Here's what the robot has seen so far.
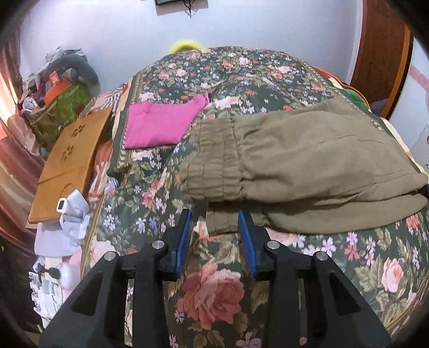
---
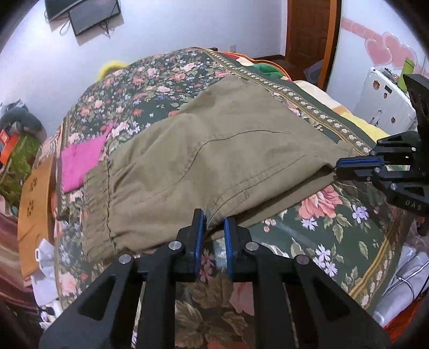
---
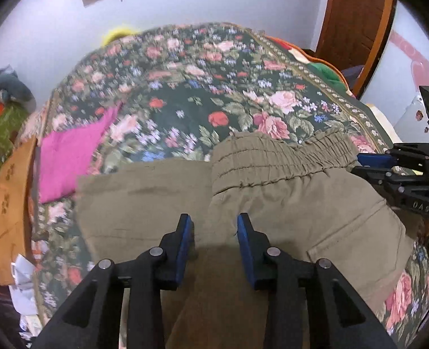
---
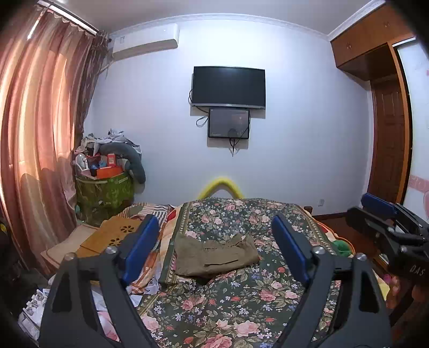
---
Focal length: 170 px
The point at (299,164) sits 67 inches from the camera.
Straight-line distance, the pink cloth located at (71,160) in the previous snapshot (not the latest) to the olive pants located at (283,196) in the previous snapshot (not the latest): 15 inches.
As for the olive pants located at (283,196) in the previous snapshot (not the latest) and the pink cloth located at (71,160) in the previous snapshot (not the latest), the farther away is the pink cloth.
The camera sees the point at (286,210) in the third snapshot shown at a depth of 5 inches.
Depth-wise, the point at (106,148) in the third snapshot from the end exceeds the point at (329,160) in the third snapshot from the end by 5 inches.
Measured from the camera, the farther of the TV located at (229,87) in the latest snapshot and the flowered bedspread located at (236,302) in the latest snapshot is the TV.
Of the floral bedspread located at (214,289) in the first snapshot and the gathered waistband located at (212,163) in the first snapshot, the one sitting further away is the gathered waistband.
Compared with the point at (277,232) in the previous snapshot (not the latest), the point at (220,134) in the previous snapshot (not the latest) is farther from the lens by 4 inches.
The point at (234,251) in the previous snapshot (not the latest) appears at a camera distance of 4 inches.
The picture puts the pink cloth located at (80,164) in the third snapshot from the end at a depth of 14 inches.
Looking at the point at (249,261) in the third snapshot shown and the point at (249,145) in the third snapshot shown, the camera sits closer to the point at (249,261) in the third snapshot shown.
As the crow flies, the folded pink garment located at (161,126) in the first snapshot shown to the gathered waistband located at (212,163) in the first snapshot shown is 12 inches.
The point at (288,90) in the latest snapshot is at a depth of 60 inches.
